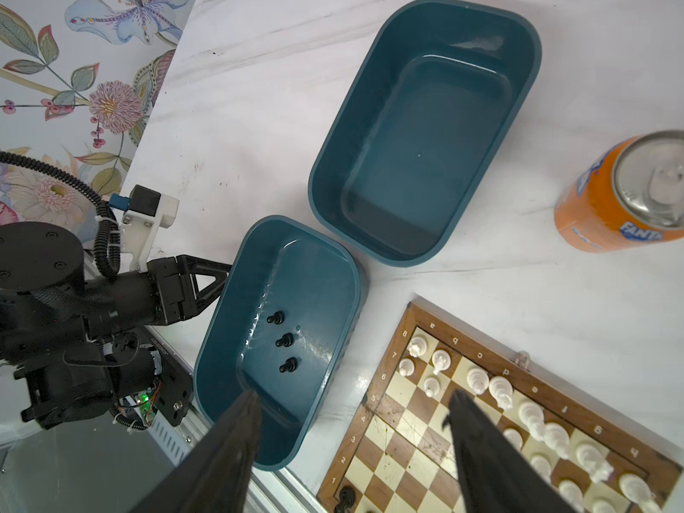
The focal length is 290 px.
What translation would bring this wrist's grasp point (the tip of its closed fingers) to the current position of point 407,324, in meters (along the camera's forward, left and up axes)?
(0.216, -0.069, -0.022)

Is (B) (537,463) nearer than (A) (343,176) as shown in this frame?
Yes

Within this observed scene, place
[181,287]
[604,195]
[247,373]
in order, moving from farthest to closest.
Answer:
1. [247,373]
2. [181,287]
3. [604,195]

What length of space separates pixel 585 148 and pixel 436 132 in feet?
0.480

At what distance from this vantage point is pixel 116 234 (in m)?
0.311

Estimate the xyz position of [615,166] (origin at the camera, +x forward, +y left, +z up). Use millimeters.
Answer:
(169, -170, 53)

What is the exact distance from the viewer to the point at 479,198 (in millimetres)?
305

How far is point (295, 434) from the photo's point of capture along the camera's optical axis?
364mm

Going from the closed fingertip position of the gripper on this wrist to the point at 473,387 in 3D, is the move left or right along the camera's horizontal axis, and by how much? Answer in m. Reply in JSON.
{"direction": "right", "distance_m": 0.116}

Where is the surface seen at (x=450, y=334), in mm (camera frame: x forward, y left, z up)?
(295, -112, -74)

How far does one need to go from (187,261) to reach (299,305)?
14.0 centimetres

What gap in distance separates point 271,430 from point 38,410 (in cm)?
25.8

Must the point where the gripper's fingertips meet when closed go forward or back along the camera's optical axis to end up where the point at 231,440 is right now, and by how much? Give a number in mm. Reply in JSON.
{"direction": "back", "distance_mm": 19}

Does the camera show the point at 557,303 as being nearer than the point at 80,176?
Yes

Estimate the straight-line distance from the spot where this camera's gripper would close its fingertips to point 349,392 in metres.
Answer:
0.275

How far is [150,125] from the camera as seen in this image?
1.811 feet

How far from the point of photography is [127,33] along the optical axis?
523 mm

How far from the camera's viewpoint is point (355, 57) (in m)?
0.382

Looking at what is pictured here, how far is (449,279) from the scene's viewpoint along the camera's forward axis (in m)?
0.312

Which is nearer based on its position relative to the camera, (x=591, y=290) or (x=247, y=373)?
(x=591, y=290)

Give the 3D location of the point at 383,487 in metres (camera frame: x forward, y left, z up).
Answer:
(0.311, -0.044, -0.227)

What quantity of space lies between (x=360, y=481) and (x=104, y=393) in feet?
1.145

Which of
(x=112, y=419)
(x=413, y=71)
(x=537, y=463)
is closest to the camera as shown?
(x=537, y=463)

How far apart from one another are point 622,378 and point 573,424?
0.189ft

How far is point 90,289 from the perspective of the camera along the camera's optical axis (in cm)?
27.4

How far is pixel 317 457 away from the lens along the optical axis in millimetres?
362

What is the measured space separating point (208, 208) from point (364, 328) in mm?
312
